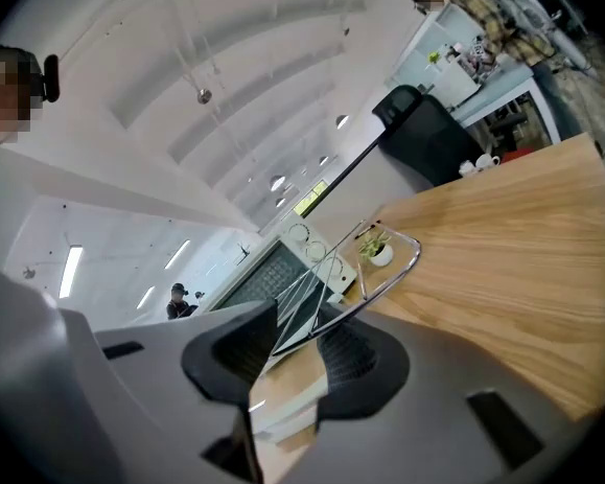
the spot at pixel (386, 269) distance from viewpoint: 0.4 m
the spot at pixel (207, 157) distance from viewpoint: 2.9 m
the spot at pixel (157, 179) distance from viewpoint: 1.4 m
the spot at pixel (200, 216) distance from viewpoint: 2.2 m
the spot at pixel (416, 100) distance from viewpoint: 0.6 m
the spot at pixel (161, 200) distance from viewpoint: 1.2 m
